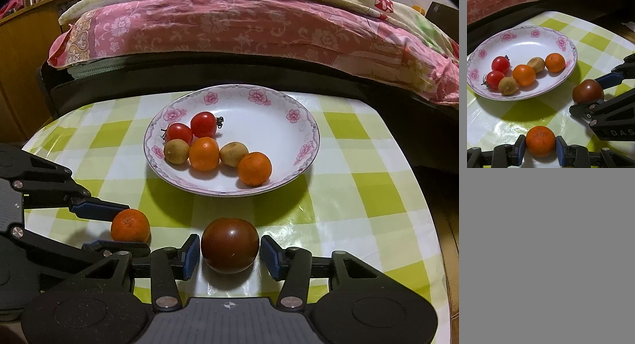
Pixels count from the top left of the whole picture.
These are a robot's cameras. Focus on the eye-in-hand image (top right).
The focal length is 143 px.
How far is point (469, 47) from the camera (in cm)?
26.2
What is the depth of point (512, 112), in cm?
19.5
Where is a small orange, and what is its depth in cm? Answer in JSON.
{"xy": [540, 141], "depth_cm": 13.9}
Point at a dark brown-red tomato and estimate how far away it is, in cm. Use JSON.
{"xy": [587, 91], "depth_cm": 16.4}
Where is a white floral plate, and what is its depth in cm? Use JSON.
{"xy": [520, 37], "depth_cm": 26.5}
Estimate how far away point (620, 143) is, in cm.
15.9
